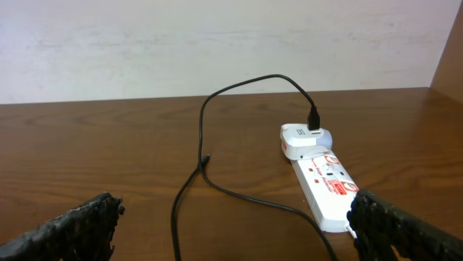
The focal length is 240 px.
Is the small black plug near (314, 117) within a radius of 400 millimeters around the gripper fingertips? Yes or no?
Yes.
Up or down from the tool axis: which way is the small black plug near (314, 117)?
Down.
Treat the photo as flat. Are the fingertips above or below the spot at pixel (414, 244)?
Above.
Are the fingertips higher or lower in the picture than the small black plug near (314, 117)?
Lower.
